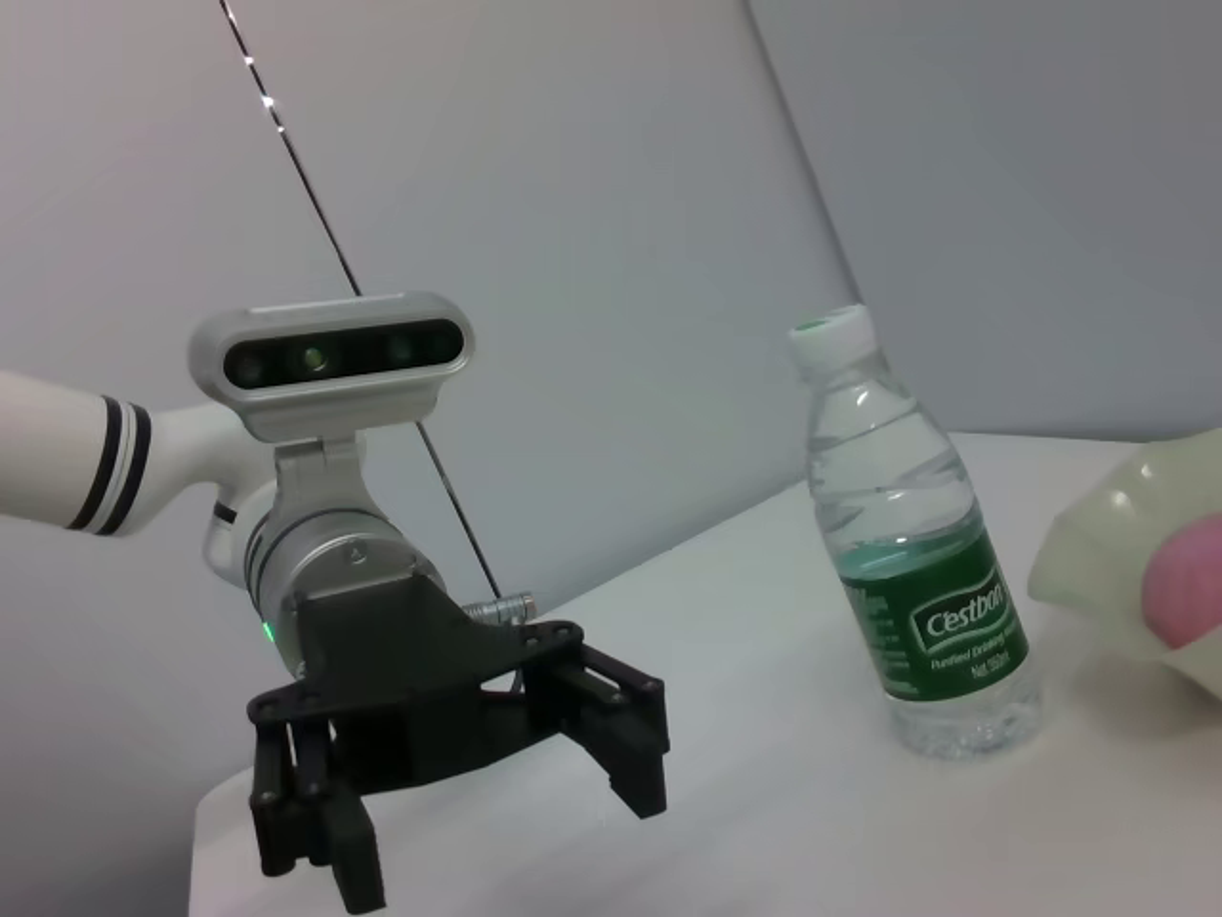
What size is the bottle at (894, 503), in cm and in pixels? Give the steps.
Physical span ≈ 17.7 cm
Edges: (825, 317), (987, 752)
Apparent span = √((987 − 825)² + (752 − 317)²) = 464 px
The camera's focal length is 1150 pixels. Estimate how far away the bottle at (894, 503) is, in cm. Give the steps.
Depth = focal length × physical span ÷ apparent span = 1150 × 17.7 ÷ 464 = 43.9 cm
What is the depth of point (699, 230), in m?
0.870
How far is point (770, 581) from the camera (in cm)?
71.9
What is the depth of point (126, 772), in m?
0.785
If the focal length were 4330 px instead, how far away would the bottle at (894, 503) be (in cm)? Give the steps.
Depth = focal length × physical span ÷ apparent span = 4330 × 17.7 ÷ 464 = 165.2 cm
